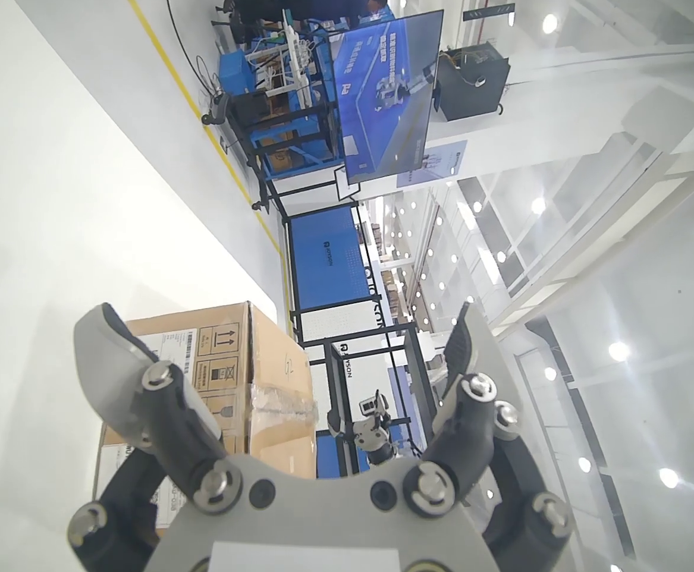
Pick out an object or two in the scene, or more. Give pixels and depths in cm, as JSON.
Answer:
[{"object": "box", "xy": [271, 379], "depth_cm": 34.4}]

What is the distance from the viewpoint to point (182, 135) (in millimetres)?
1777

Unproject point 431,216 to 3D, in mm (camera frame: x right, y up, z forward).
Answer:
(1544, 1279, 5368)

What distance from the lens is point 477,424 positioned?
0.075 meters

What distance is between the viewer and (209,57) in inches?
95.22

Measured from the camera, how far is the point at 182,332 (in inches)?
11.91

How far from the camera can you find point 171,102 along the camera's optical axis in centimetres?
169.9

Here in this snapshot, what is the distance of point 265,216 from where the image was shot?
3.322 m

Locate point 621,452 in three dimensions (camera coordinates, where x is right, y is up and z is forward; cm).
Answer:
(335.7, -201.3, 335.6)

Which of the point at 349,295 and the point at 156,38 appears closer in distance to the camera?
the point at 156,38

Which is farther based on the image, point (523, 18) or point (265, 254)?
point (523, 18)

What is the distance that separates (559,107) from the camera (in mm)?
3525

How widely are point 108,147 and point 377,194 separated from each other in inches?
154.16

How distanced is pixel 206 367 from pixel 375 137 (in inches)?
115.44

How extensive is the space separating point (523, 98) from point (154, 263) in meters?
4.699

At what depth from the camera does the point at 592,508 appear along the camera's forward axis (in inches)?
140.10

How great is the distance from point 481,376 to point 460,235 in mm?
5510

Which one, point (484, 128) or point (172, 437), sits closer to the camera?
point (172, 437)
